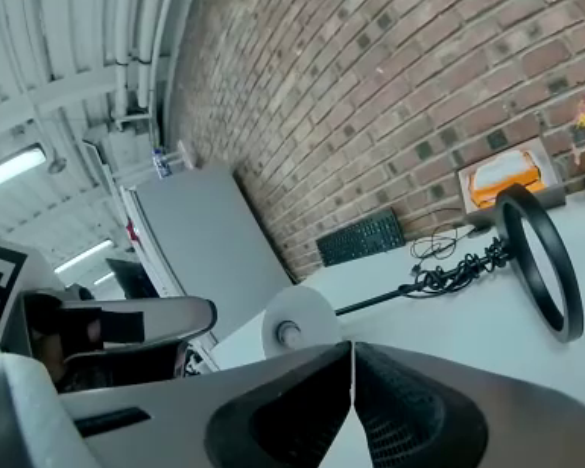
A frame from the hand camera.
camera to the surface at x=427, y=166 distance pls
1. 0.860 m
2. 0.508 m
2. 0.508 m
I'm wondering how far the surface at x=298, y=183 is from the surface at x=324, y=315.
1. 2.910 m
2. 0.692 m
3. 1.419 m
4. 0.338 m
2. 0.692 m
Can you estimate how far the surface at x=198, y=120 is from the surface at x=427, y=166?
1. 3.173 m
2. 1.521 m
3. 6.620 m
2. 1.521 m
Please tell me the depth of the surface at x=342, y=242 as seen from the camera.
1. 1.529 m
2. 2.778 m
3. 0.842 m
3. 0.842 m
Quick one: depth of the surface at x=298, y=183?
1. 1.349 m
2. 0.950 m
2. 0.950 m
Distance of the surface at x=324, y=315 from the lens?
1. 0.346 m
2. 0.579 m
1. 0.346 m
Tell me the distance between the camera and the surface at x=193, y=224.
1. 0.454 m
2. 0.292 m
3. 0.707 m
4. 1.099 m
4. 1.099 m
